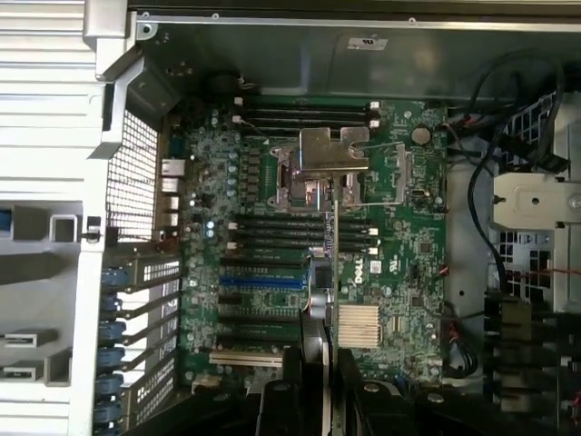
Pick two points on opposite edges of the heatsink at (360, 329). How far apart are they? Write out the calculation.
Actual size ≈ 4.5 cm
Endpoints: (360, 305), (360, 348)
Size in pixels = 348 - 305 = 43 px
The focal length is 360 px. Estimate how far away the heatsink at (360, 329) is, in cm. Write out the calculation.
Depth = focal length * actual size / size in pixels = 360 * 4.5 / 43 = 37.7 cm
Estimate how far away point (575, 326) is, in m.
0.303
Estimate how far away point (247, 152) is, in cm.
39.8
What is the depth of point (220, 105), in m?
0.400
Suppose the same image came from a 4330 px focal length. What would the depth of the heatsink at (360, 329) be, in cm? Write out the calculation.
Depth = focal length * actual size / size in pixels = 4330 * 4.5 / 43 = 453.1 cm
